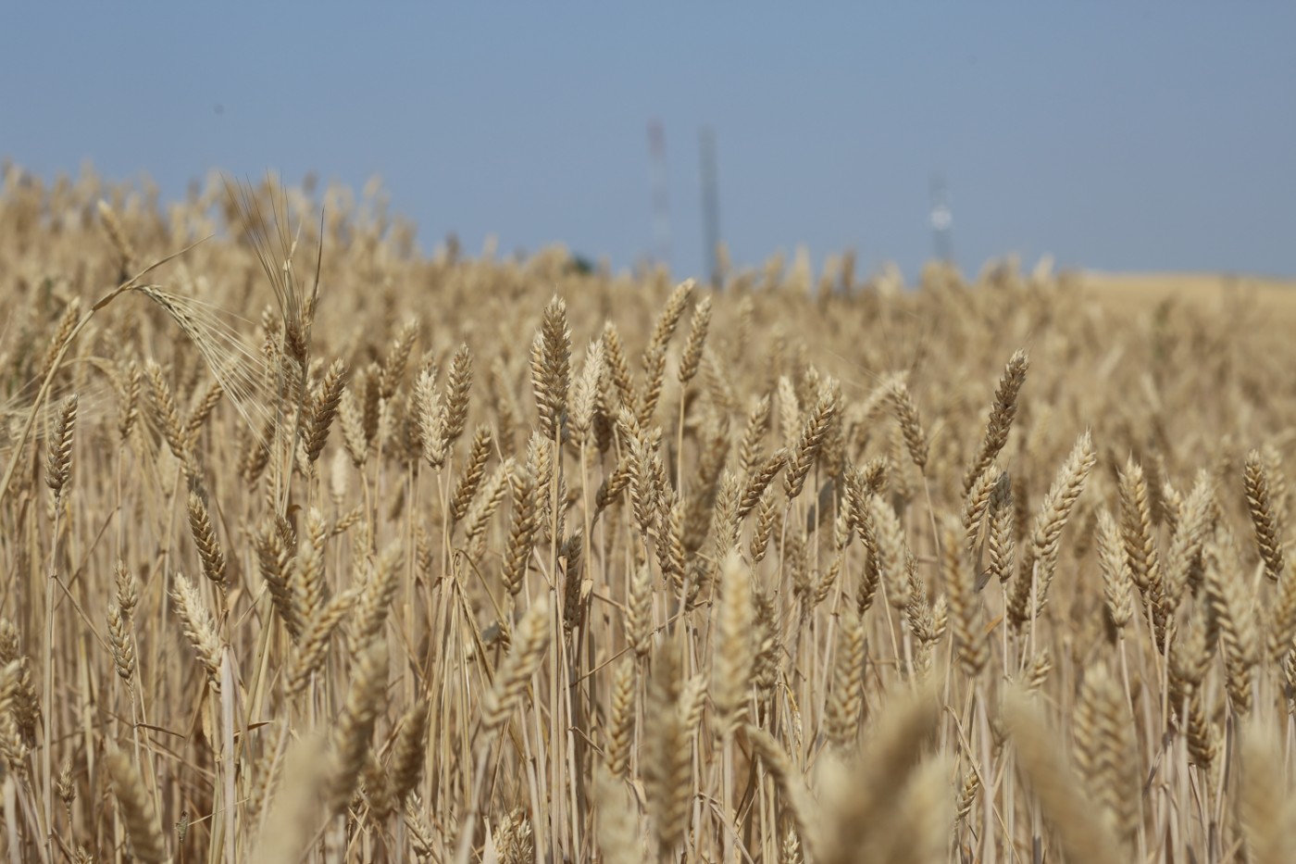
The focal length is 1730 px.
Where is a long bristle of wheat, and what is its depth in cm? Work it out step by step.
Position in the image: (1264, 515)
Edges: (1251, 450), (1277, 580)
Span in pixels = sqrt((1277 - 1251)^2 + (580 - 450)^2) = 133 px
Real span: about 8.0 cm
Depth = focal length * real span / span in pixels = 1730 * 8.0 / 133 = 104.1 cm
